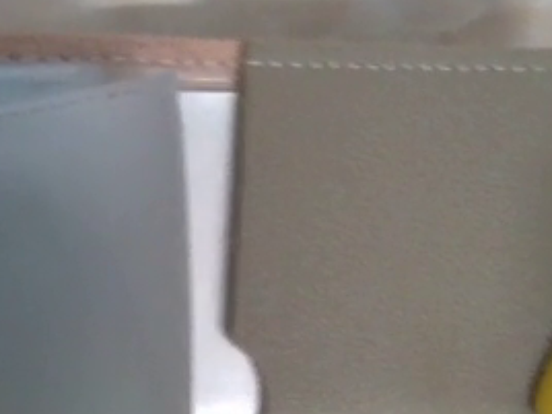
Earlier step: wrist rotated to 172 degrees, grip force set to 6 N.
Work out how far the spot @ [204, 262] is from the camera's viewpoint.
The camera is 0.111m from the spot @ [204, 262].

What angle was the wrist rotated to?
172 degrees

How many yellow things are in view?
Just one

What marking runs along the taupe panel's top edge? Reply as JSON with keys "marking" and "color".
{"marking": "line of stitching", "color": "white"}

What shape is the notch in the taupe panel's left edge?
Rounded, like an arc

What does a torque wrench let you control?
How tightly a fastener is turned

